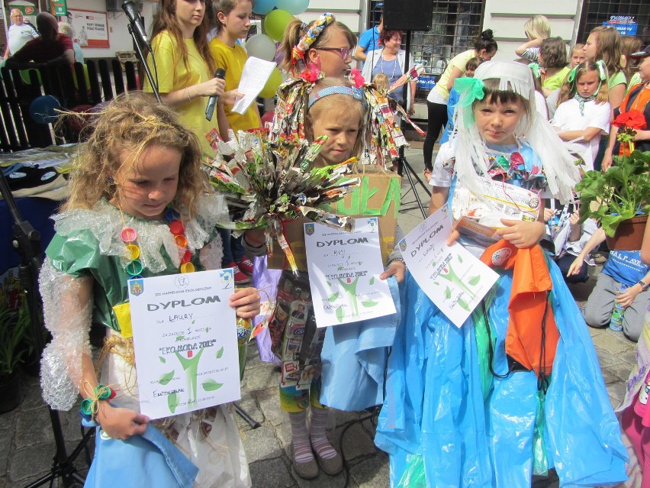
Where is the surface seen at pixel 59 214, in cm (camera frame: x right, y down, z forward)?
(-77, -8, 146)

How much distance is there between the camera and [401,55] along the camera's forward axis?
24.2 ft

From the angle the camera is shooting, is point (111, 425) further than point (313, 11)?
No

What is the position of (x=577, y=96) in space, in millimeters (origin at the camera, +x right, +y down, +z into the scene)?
(2550, -1489, 5082)

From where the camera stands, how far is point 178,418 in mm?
1560

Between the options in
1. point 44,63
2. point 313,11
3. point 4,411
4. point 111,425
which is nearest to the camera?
point 111,425

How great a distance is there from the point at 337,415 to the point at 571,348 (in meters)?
1.25

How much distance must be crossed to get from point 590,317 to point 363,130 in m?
2.61

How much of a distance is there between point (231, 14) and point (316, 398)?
2.86 meters

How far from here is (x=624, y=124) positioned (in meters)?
2.91

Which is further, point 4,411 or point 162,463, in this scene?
point 4,411

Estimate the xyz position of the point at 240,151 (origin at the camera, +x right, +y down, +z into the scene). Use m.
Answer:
(-0.27, -0.30, 1.62)

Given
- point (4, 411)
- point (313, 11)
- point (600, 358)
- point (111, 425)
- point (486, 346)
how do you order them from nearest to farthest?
point (111, 425) < point (486, 346) < point (4, 411) < point (600, 358) < point (313, 11)

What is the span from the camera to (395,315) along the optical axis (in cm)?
193

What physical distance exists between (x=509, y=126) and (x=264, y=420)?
73.7 inches

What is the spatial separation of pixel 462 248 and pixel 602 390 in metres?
0.75

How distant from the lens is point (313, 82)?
2217 millimetres

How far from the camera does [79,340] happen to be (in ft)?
4.69

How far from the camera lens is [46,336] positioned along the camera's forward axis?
9.75 ft

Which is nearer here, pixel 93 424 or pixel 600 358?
pixel 93 424

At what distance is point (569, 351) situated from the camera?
1976 millimetres

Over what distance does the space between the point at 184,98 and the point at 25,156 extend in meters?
1.23

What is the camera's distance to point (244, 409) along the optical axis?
2.72m
